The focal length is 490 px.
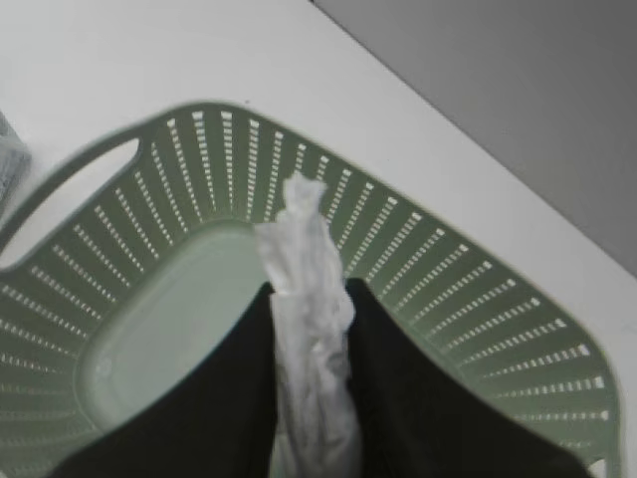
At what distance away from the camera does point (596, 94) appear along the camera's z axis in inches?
9.37

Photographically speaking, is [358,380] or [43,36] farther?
[43,36]

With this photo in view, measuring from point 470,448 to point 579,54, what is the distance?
0.744 feet

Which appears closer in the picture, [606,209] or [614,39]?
[614,39]

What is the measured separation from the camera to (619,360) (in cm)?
24.7

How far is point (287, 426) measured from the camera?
0.093 m

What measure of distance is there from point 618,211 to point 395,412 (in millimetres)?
268

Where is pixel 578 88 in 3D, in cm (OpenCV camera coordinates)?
(12.7, -6.5, 24.2)

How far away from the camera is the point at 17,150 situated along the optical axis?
0.249 m

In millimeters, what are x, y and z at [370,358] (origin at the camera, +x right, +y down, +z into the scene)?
(9, 24, 84)

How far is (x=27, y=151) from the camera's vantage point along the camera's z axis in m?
0.257

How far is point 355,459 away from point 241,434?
3.7 centimetres

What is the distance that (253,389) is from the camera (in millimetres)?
75

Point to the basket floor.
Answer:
(169,339)

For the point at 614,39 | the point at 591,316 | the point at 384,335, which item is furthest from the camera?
the point at 591,316

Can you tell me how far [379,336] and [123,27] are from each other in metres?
0.277

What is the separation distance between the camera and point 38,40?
282 mm

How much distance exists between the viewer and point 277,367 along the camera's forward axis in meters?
0.094
